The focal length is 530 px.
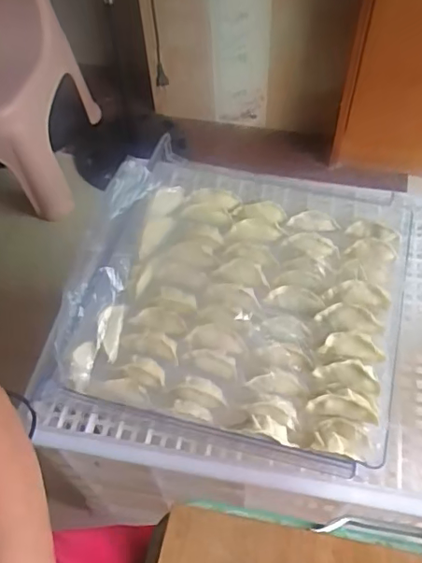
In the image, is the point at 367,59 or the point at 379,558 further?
the point at 367,59

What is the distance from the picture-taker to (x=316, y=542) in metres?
0.405

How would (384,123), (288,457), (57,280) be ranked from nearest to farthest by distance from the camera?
(288,457), (384,123), (57,280)

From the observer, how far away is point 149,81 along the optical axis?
1573 millimetres

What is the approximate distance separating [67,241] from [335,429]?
0.944 m

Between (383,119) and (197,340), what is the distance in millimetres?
863

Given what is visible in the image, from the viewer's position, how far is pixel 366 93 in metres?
1.208

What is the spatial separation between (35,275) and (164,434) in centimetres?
93.9

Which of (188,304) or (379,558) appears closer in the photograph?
(379,558)

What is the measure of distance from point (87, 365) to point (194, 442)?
5.74 inches

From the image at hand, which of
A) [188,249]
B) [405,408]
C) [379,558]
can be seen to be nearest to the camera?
[379,558]

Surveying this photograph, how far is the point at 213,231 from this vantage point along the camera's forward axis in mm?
709

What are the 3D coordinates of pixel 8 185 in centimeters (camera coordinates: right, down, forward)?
(-52.5, -24.8, 141.6)

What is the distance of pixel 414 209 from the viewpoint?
2.454 ft

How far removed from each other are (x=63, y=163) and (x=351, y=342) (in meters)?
1.069

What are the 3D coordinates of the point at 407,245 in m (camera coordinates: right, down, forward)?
(0.267, -0.049, 0.710)

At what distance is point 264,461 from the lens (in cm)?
56.0

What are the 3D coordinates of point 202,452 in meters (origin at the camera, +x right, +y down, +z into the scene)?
(-0.010, 0.187, 0.572)

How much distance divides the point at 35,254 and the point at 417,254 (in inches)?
38.97

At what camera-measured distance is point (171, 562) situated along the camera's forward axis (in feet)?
1.304

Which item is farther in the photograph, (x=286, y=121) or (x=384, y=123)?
(x=286, y=121)

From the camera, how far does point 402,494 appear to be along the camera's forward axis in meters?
0.534

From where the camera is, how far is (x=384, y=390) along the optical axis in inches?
22.11
